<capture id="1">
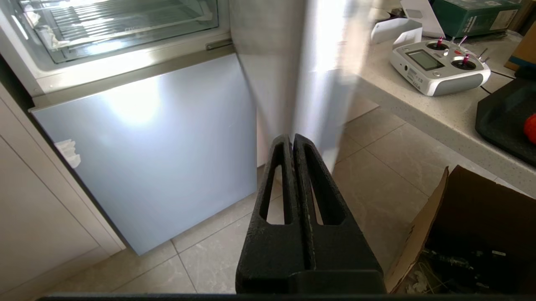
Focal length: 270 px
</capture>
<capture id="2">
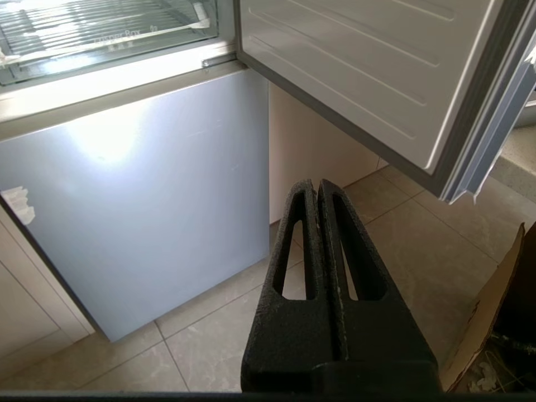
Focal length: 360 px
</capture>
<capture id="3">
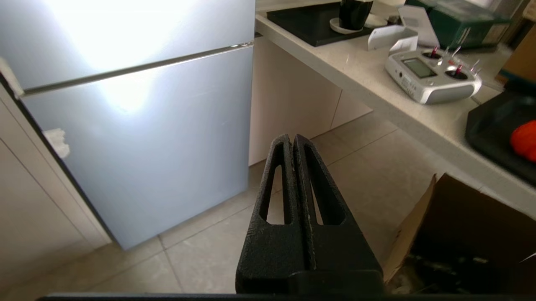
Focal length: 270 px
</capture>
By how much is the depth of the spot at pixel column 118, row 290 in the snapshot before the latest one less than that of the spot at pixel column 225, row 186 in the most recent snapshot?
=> 207 millimetres
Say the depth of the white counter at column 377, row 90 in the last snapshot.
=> 612 millimetres
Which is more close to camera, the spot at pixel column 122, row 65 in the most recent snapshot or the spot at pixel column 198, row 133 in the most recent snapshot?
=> the spot at pixel column 122, row 65 in the most recent snapshot
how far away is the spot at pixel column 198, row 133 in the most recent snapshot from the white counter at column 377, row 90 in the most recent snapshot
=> 605 millimetres
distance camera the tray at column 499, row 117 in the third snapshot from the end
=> 545 millimetres
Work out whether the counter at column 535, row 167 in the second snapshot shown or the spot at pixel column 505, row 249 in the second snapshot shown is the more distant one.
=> the spot at pixel column 505, row 249 in the second snapshot shown
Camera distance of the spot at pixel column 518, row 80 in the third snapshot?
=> 664 millimetres
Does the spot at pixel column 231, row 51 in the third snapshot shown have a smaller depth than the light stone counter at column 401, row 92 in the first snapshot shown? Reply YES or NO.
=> NO
